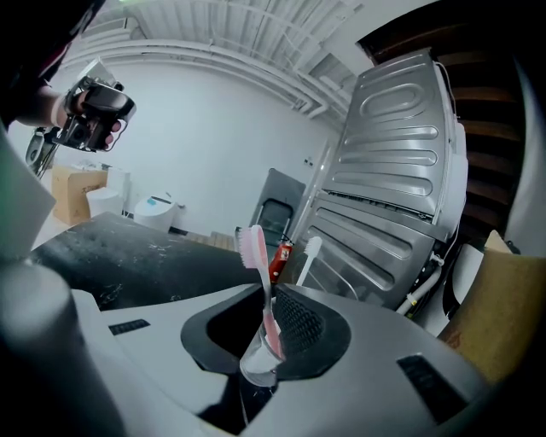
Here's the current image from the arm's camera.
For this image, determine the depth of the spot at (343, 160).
about 20.1 in
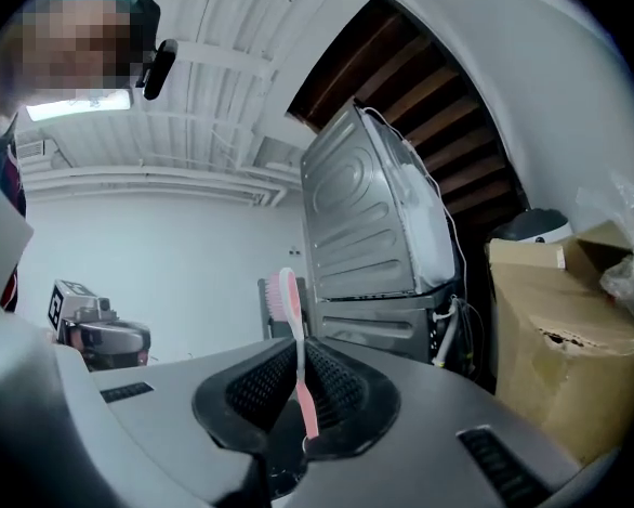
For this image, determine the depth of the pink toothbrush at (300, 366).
about 3.8 in
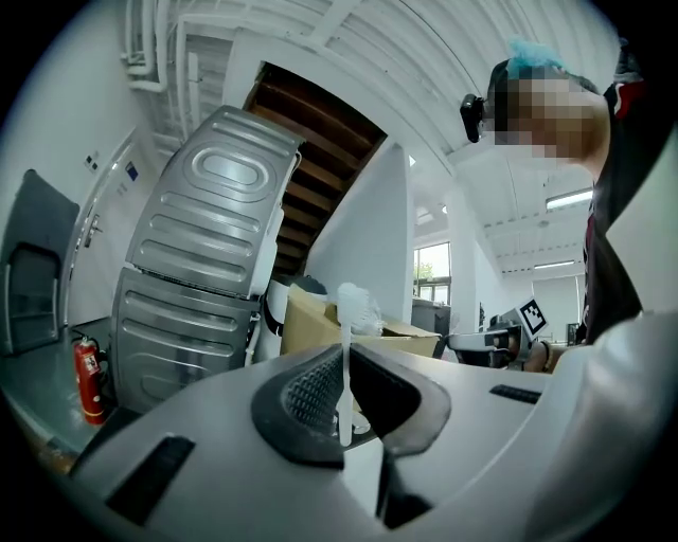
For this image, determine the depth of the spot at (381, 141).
about 52.1 in
